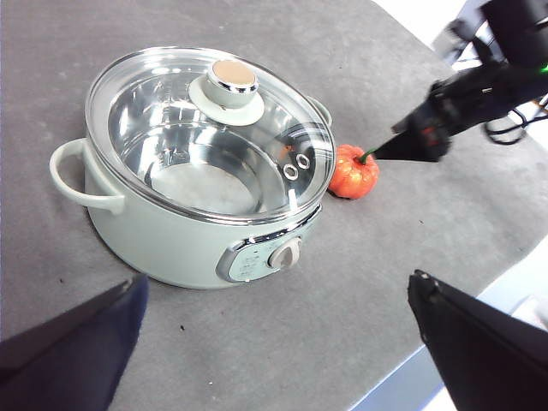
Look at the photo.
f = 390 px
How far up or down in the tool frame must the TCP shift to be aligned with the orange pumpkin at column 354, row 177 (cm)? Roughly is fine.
Down: 8 cm
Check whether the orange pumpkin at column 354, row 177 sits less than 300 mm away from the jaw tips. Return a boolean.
False
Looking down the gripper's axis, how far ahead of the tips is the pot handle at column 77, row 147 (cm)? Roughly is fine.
22 cm
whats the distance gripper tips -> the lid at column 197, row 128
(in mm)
363 mm
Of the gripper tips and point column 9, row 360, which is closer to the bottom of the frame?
Point column 9, row 360
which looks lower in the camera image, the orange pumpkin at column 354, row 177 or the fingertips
The fingertips
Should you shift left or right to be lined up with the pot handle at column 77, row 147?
Left
